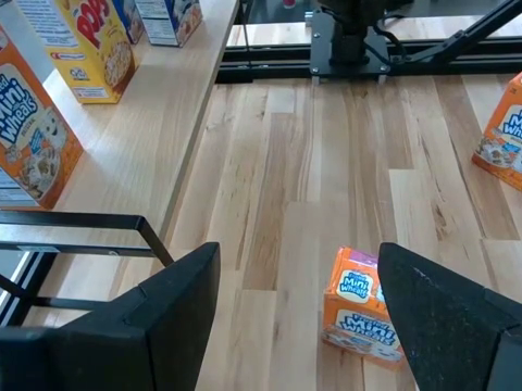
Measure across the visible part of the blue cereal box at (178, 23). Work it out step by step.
Actual size ≈ 6.7 cm
Endpoints: (144, 23), (199, 23)
Apparent size = 199 - 144 = 55 px
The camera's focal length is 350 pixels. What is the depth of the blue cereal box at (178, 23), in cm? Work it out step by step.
Distance from the camera = focal length · actual size / apparent size = 350 · 6.7 / 55 = 42.6 cm
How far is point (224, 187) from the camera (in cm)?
47.0
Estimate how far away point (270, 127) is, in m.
0.533
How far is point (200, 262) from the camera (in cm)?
8.8
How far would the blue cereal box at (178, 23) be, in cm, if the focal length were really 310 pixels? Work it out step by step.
Distance from the camera = focal length · actual size / apparent size = 310 · 6.7 / 55 = 37.8 cm
